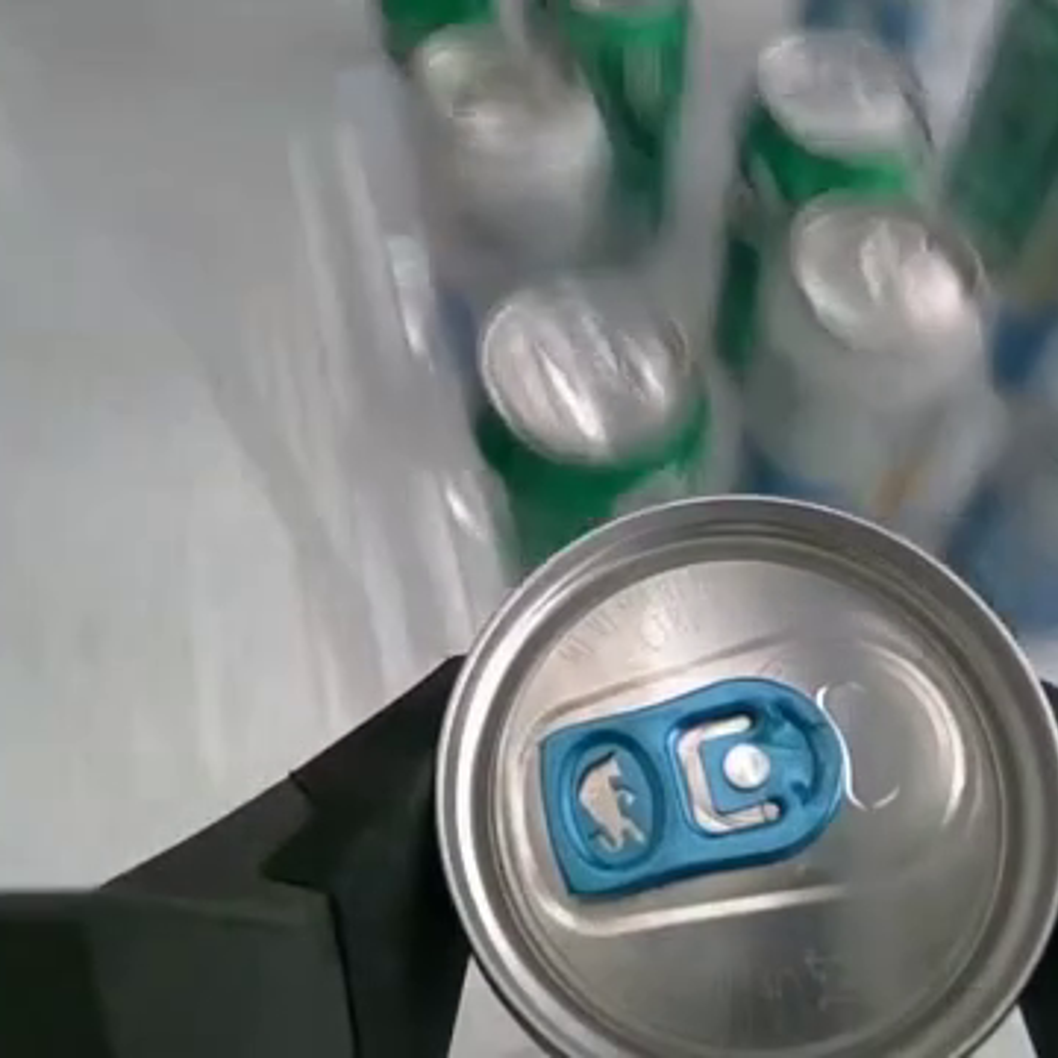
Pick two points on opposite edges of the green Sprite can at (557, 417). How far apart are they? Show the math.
Real span ≈ 5.9 cm
Edges: (481, 443), (698, 371)
Span in pixels = √((698 − 481)² + (443 − 371)²) = 229 px
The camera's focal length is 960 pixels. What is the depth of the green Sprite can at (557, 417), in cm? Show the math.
Distance = focal length × real span ÷ span in pixels = 960 × 5.9 ÷ 229 = 24.7 cm
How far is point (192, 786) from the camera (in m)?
0.313
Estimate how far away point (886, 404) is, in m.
0.267
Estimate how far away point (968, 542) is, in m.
0.335
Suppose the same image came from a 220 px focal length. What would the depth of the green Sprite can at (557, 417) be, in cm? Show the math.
Distance = focal length × real span ÷ span in pixels = 220 × 5.9 ÷ 229 = 5.7 cm
